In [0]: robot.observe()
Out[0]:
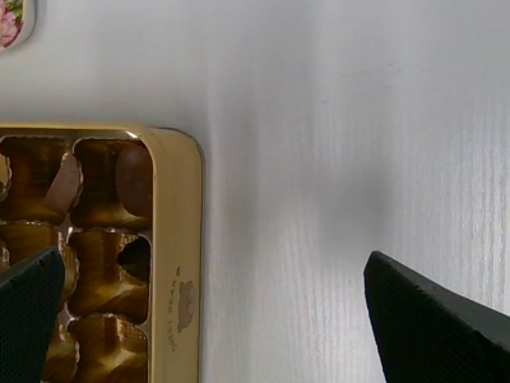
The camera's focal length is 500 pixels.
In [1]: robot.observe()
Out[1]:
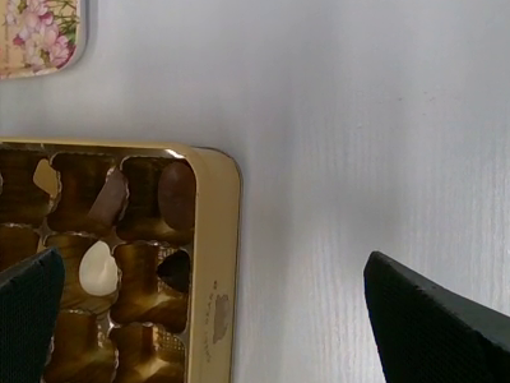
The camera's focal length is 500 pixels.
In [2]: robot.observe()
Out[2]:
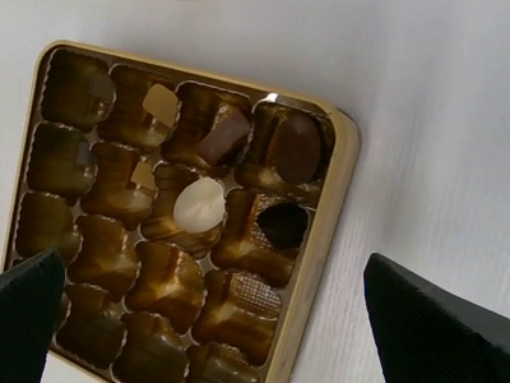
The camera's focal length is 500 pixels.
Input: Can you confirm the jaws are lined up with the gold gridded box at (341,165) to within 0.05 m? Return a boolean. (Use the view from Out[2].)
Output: False
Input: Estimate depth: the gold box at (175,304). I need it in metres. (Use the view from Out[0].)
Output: Approximately 0.241 m.
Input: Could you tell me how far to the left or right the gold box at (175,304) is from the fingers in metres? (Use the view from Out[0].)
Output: Left: 0.019 m.
